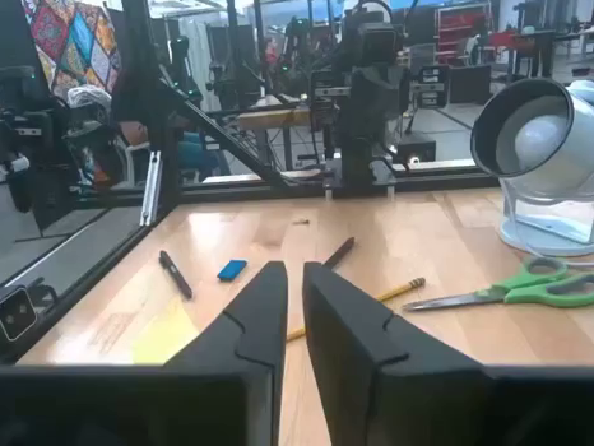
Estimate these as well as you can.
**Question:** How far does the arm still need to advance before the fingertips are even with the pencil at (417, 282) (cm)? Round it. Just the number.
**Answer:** 29

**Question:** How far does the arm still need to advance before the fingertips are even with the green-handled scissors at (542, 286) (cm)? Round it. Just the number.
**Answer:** 25

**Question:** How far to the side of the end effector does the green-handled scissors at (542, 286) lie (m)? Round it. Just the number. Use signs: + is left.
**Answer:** -0.26

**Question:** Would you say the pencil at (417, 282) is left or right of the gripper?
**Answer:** right

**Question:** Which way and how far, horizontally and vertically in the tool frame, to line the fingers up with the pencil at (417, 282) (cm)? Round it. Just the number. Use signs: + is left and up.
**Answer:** -16, -17

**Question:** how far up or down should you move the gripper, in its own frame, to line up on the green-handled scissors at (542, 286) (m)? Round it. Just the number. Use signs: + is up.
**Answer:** -0.15

